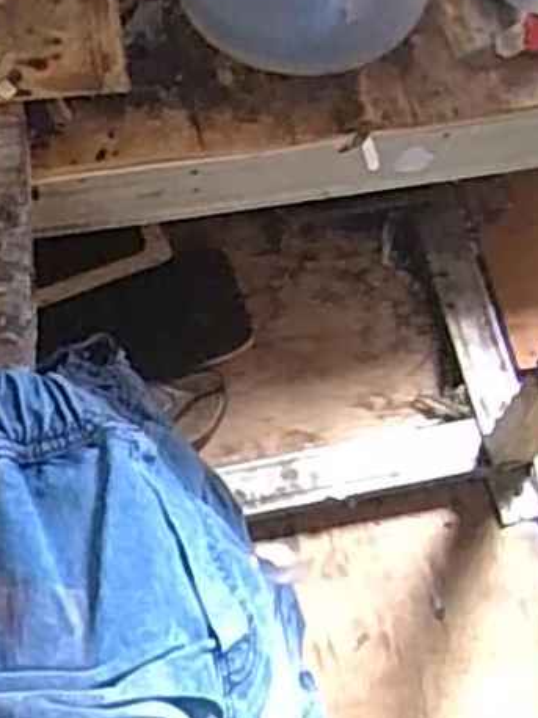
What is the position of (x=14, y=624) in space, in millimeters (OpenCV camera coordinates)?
(-105, 109, 420)

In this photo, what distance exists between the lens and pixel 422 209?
1467 millimetres

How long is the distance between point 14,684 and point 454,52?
0.455 m

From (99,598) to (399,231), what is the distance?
1107mm

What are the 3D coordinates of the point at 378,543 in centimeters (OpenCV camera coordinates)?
(14.4, 24.0, 134.0)

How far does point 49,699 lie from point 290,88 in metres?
0.382

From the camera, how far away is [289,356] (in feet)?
4.645

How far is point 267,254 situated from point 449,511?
0.442 meters

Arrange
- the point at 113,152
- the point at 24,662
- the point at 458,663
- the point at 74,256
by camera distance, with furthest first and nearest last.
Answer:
the point at 74,256
the point at 458,663
the point at 113,152
the point at 24,662

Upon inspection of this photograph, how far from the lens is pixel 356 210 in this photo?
146.9cm

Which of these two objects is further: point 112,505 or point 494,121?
point 494,121

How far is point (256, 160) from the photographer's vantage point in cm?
61.3

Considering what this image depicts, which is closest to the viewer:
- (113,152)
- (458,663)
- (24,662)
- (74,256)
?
(24,662)

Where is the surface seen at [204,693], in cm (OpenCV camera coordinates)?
(-2.8, 14.6, 45.0)

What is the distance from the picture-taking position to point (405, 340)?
1444 millimetres

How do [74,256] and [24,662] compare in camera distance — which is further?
[74,256]

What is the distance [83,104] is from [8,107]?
0.217 ft

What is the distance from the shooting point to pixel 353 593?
1315mm

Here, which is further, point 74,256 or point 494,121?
point 74,256

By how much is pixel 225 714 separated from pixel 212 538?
3.18 inches

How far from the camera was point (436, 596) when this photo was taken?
1317 mm

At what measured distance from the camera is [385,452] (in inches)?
53.40

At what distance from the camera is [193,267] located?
4.664 ft
